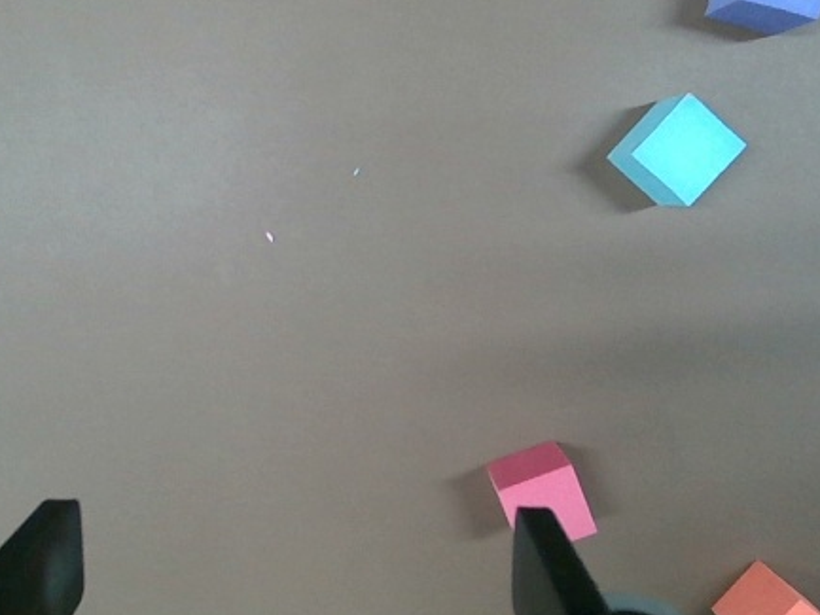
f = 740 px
How far does the hand need to go straight ahead to be even with the pink block located at x=534, y=477, in mm? No need to be exact.
Answer:
Around 390 mm forward.
How far is the pink block located at x=534, y=477 laterally from where the fingertips are, in mm? No need to be exact.
Answer:
Best guess: 156 mm to the right.
